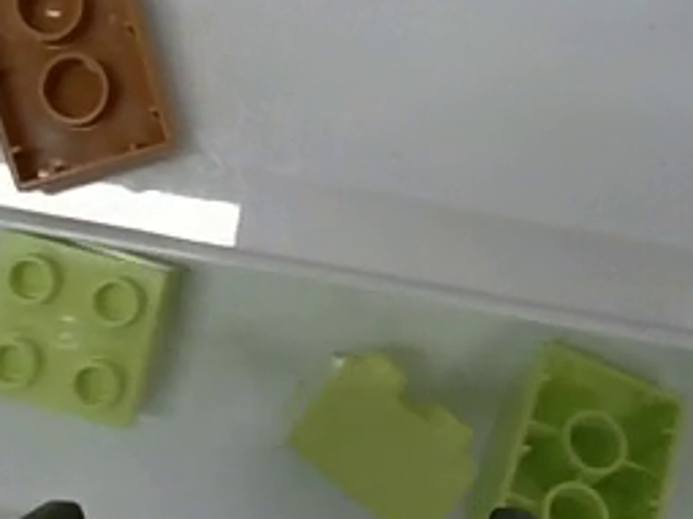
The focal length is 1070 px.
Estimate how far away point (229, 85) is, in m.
0.211
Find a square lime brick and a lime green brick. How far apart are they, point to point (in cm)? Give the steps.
Square lime brick: pixel (585, 436), depth ~ 20.4 cm
Lime green brick: pixel (72, 313), depth ~ 20.2 cm
Gap across the image ~ 10.0 cm
Depth gap = 20.4 - 20.2 = 0.2 cm
Total distance = sqrt(gap across the image**2 + depth gap**2) = sqrt(10.0**2 + 0.2**2) = 10.0 cm
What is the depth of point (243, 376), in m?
0.220
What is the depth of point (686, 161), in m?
0.214
